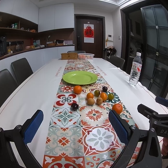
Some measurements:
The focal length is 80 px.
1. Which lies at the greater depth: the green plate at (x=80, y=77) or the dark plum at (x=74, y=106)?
I'd go with the green plate.
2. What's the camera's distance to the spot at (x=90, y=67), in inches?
It's 31.0 in away.
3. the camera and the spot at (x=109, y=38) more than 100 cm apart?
yes
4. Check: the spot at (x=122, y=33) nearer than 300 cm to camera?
yes
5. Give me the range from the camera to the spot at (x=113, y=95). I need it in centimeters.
Looks like 33.1 cm.
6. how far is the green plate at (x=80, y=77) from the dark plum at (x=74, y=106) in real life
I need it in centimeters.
28.5 cm or so.
